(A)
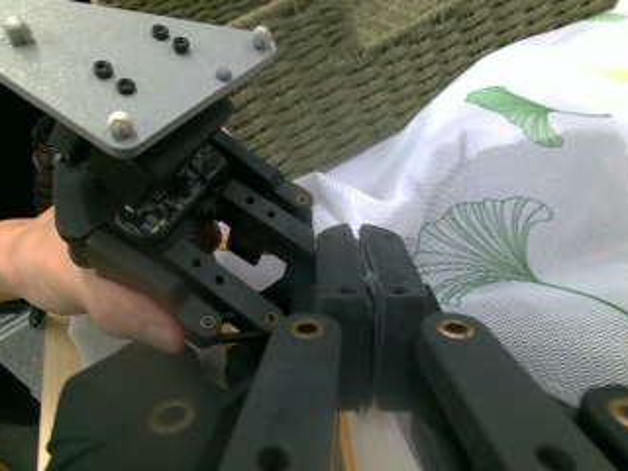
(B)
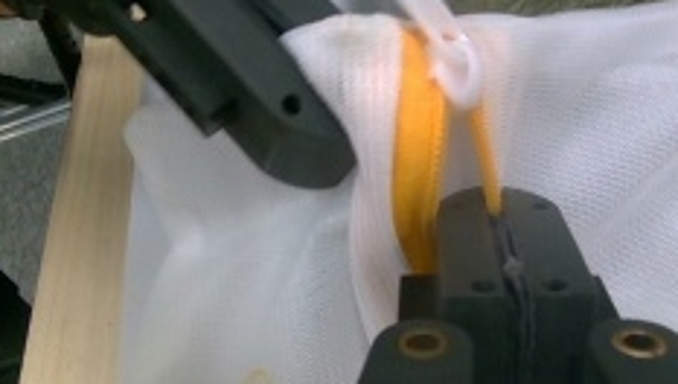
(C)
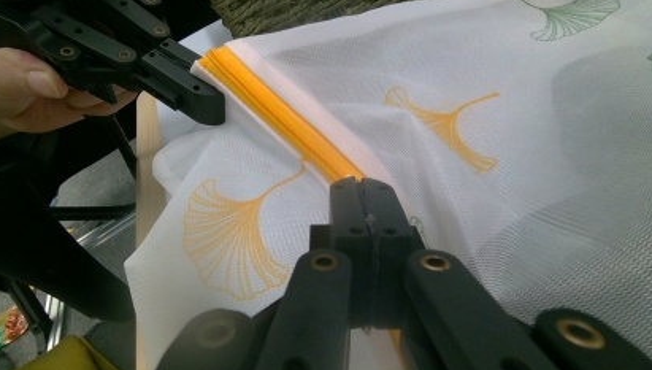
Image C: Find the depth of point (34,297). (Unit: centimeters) 110.0 centimetres
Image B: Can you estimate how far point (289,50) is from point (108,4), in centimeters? 2.7 centimetres
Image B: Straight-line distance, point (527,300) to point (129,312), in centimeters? 14.1 centimetres
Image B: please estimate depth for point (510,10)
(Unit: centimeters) 14.3 centimetres
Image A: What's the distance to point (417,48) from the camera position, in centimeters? 29.3 centimetres
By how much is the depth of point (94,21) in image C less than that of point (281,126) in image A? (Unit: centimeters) 11.1 centimetres
